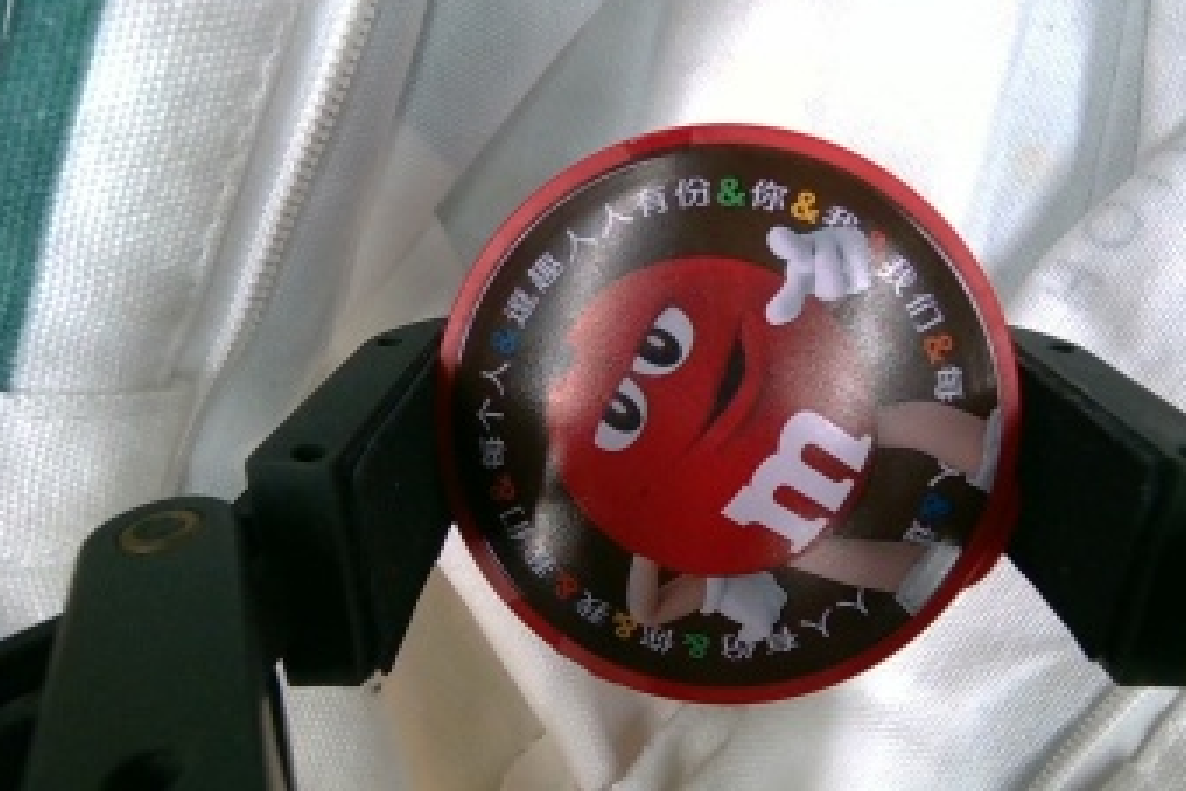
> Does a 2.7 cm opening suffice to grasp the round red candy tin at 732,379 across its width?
no
